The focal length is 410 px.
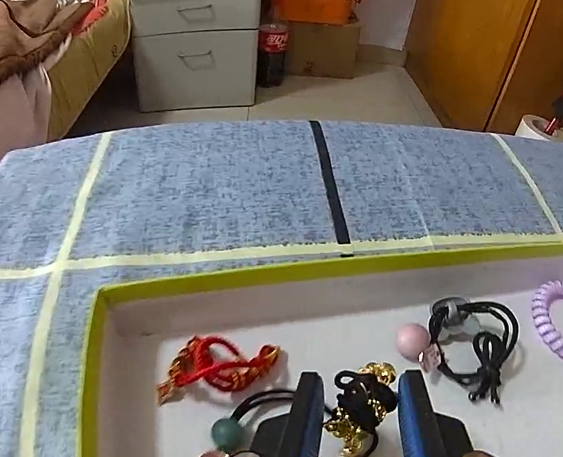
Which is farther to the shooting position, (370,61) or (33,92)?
(370,61)

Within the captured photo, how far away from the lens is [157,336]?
0.569 ft

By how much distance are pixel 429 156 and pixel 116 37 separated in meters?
1.046

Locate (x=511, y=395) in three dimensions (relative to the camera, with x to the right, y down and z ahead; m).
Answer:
(0.102, 0.075, 0.153)

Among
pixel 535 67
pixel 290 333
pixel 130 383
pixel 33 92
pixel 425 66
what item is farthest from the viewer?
pixel 425 66

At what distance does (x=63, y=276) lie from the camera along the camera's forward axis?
197mm

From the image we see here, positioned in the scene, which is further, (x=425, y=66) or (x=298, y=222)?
(x=425, y=66)

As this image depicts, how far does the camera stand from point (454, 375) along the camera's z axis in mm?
157

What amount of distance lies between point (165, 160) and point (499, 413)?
24.2 centimetres

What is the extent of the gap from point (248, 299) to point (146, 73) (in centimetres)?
121.3

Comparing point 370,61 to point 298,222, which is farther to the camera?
point 370,61

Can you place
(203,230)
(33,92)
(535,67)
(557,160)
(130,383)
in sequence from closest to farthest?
(130,383) → (203,230) → (557,160) → (33,92) → (535,67)

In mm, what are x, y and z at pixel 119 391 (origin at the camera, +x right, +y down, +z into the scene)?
(-69, 63, 151)

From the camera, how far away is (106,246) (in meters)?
0.211

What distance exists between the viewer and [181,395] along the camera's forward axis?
0.156 meters

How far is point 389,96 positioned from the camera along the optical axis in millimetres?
1442

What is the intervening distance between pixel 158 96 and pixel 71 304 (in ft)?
3.922

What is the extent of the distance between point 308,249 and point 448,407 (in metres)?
0.105

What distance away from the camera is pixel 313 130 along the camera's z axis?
11.54 inches

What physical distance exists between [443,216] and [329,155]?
0.085m

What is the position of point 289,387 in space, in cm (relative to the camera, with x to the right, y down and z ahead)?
(0.2, 6.4, 15.9)

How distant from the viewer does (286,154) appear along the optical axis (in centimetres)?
27.0

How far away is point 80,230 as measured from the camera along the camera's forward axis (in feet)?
0.724
